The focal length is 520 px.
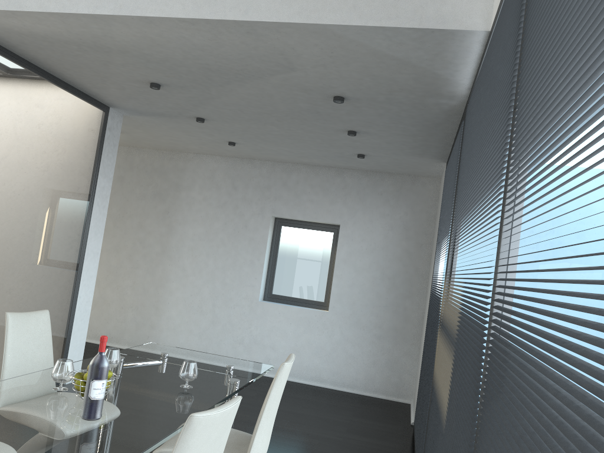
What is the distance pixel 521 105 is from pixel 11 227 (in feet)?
12.9

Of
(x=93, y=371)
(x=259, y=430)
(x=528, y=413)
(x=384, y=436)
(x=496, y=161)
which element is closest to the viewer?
(x=528, y=413)

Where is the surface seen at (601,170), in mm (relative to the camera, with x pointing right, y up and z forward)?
(411, 76, 716)

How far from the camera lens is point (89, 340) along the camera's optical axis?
277 inches

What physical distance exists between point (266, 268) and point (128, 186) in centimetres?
223

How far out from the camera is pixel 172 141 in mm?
6410

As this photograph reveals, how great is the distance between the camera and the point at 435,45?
2770 millimetres

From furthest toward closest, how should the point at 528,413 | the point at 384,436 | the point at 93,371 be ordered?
the point at 384,436 > the point at 93,371 > the point at 528,413

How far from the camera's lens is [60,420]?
201 centimetres

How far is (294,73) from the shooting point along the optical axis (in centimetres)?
347

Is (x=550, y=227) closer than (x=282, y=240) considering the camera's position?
Yes

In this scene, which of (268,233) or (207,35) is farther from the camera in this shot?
(268,233)

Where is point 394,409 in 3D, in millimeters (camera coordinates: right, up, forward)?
(1020, -2023, 5779)

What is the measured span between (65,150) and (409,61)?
311 cm

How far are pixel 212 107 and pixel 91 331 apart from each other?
4053 millimetres

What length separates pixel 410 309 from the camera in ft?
20.5

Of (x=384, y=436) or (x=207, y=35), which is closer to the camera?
(x=207, y=35)

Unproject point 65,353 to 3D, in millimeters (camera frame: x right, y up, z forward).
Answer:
(-2223, -1193, 4910)

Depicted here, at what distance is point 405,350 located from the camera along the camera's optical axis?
623 centimetres

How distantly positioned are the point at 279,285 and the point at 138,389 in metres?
4.28

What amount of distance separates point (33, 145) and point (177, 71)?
4.63 feet

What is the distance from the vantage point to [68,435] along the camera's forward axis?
1878 mm

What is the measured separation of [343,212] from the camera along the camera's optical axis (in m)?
6.53
